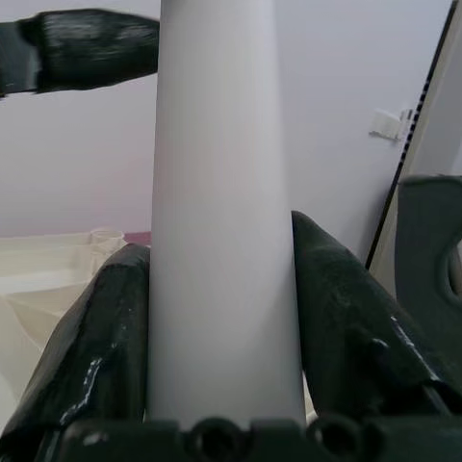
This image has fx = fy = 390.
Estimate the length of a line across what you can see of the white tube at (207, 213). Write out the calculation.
Actual span ≈ 2.9 cm
Edges: (153, 213), (290, 213)
Apparent span = 290 - 153 = 137 px
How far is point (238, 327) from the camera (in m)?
0.070
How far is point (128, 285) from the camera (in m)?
0.074
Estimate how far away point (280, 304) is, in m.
0.073
